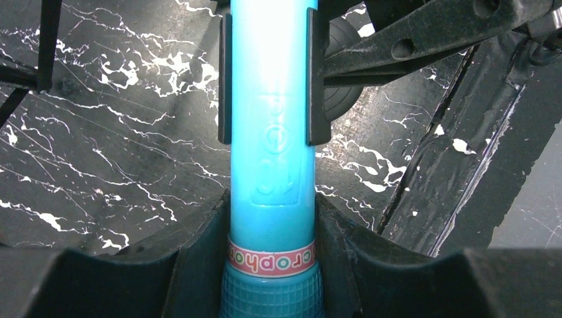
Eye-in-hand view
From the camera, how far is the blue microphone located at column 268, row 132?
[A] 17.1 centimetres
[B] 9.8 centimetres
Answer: [B] 9.8 centimetres
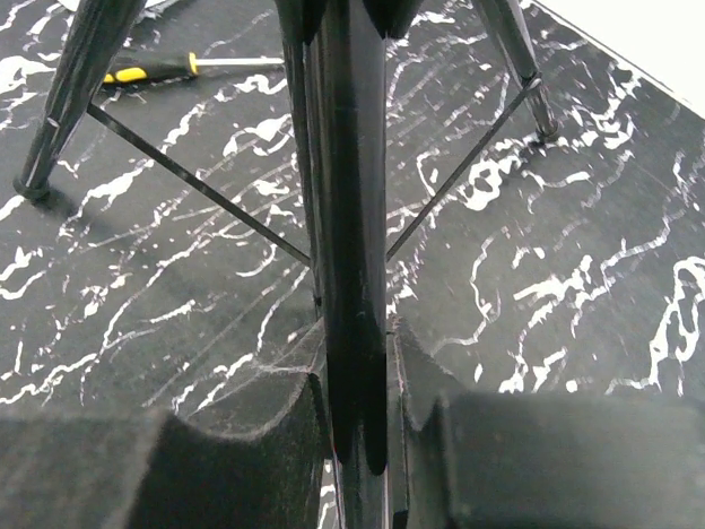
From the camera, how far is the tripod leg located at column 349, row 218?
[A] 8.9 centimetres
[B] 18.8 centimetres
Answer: [A] 8.9 centimetres
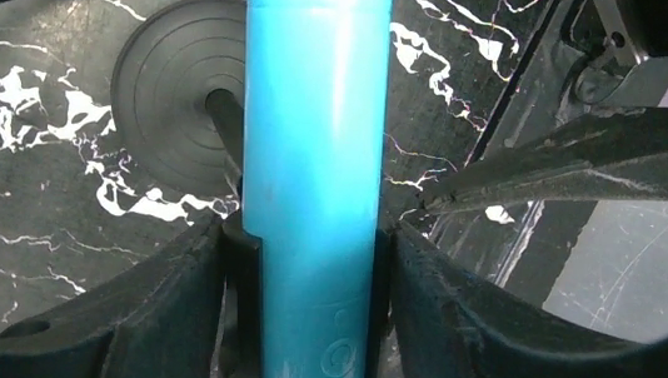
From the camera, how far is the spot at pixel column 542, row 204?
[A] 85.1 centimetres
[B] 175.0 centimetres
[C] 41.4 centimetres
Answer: [C] 41.4 centimetres
